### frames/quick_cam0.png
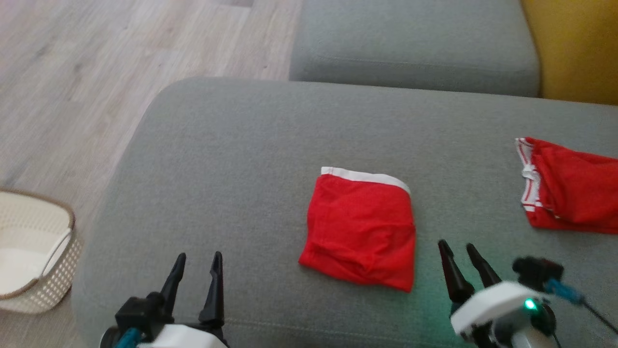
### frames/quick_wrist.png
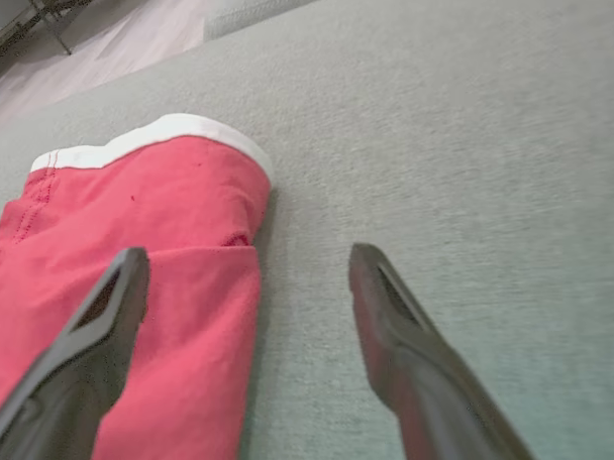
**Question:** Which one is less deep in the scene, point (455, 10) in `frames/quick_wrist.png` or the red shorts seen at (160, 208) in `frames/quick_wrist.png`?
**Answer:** red shorts seen at (160, 208) in `frames/quick_wrist.png`

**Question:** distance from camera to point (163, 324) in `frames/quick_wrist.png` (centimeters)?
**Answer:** 17.9

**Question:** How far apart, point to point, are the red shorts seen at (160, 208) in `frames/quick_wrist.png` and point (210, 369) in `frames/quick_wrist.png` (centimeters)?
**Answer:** 7.2

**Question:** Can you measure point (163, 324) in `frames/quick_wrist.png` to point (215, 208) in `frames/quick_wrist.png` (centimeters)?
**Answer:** 5.0

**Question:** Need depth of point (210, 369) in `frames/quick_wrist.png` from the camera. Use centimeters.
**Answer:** 17.0

